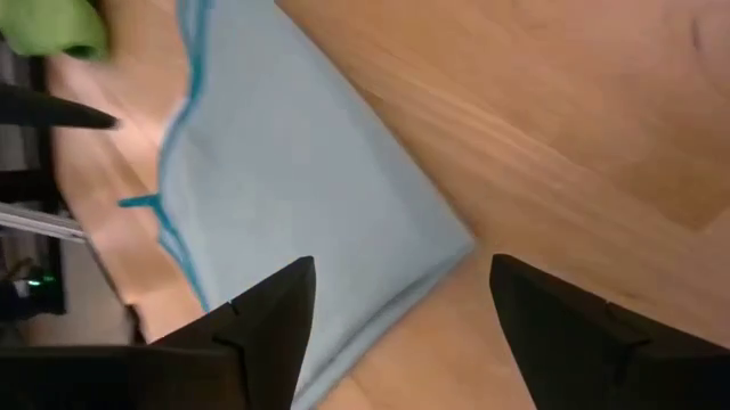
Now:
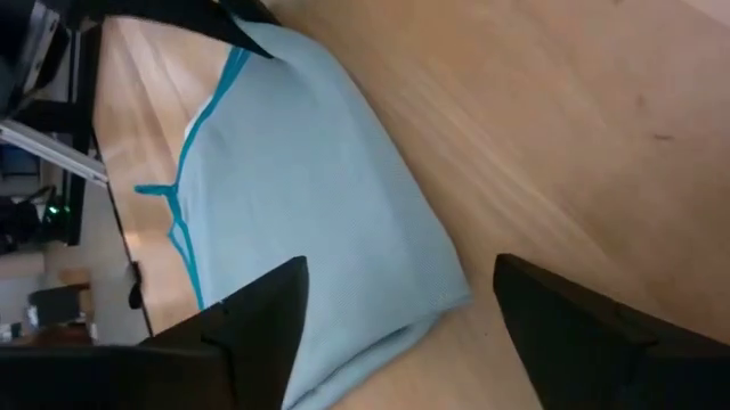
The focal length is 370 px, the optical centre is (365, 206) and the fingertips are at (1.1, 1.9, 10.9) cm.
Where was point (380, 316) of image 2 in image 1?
[392, 275]
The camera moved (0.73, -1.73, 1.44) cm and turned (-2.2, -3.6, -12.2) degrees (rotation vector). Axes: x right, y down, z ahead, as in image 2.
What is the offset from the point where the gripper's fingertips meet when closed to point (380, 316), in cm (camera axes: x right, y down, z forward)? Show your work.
In image 1: (392, 275)
Lens distortion: small
Corrected for the turn = (392, 275) rotated by (2.2, 3.6, 12.2) degrees = (401, 267)
Parallax in y = 267 − 316 = -49 px
Pixels from centre = 267 − 206 = 61 px
Depth = (focal length × move down − pixels from centre × move ahead) ÷ parallax = (370 × (-1.73) − 61 × 1.44) ÷ (-49) = (-640.1 − 87.84) ÷ (-49) = -727.94 ÷ (-49) = 14.9 cm
Right of the camera = (x − centre x) × depth ÷ focal length = (380 − 365) × 14.9 ÷ 370 = 0.6 cm
Down from the camera = (y − centre y) × depth ÷ focal length = (316 − 206) × 14.9 ÷ 370 = 4.4 cm
From the fingertips = (right, down, depth) − fingertips = (0.6, 4.4, 14.9) − (1.1, 1.9, 10.9) = (-0.5, 2.5, 4.0) cm
If I closed now, would that point be between the fingertips? no
